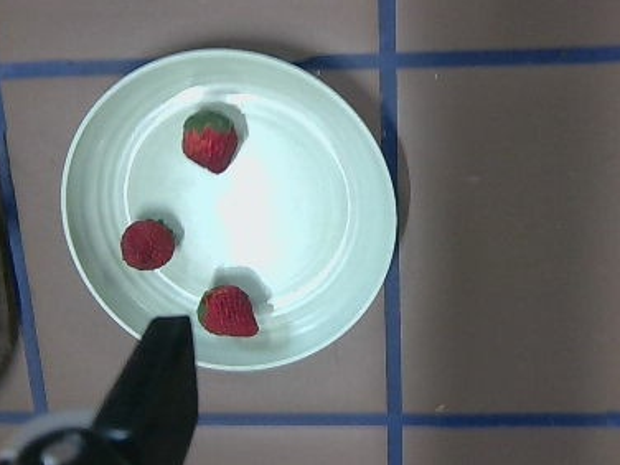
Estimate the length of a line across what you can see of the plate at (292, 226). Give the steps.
Real span ≈ 19.4 cm
Edge pixels: (75, 138), (383, 276)
Span in pixels = √((383 - 75)² + (276 - 138)²) = 338 px
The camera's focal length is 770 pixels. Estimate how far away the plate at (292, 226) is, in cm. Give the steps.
Distance from the camera = focal length · real span / span in pixels = 770 · 19.4 / 338 = 44.2 cm
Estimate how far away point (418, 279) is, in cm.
47.8
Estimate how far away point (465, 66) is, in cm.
44.2
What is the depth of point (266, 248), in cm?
47.1
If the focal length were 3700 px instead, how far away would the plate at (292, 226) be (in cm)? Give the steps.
Distance from the camera = focal length · real span / span in pixels = 3700 · 19.4 / 338 = 212.4 cm
